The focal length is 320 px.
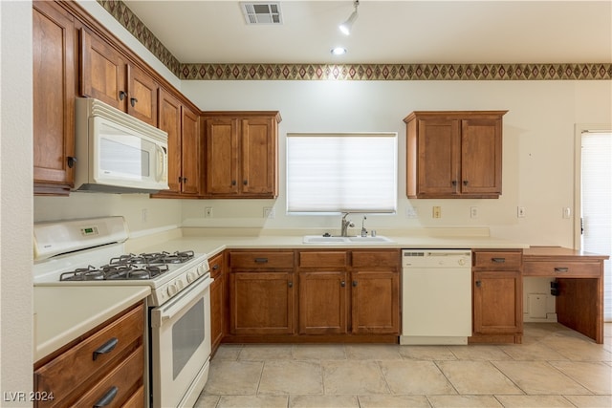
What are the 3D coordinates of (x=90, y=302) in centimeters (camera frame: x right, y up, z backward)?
(-82, -38, -121)

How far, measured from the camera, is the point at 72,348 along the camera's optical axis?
98 cm

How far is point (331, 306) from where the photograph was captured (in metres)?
2.79

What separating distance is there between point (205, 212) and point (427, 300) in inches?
92.0

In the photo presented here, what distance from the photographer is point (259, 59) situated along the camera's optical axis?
326 cm

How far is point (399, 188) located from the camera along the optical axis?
133 inches

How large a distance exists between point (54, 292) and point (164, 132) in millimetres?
1255

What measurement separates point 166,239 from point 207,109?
4.64ft

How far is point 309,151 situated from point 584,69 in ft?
9.91

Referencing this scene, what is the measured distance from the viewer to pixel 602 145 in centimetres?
339

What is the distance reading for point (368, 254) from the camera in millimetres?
2793

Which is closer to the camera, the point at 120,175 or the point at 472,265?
the point at 120,175

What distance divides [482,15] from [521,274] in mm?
2181

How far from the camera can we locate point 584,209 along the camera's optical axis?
339cm

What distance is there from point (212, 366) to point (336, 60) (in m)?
3.04

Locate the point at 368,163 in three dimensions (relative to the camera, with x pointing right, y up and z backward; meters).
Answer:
(0.67, 0.43, -3.41)

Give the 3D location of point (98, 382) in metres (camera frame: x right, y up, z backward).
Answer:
(-0.71, -0.62, -1.10)

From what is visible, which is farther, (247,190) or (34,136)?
(247,190)

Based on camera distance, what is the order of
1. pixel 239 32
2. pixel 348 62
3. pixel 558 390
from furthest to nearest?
pixel 348 62 > pixel 239 32 > pixel 558 390

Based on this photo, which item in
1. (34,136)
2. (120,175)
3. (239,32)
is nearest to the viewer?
(34,136)

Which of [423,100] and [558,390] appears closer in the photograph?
[558,390]

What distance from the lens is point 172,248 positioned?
2.55m

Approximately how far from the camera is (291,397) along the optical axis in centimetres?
211
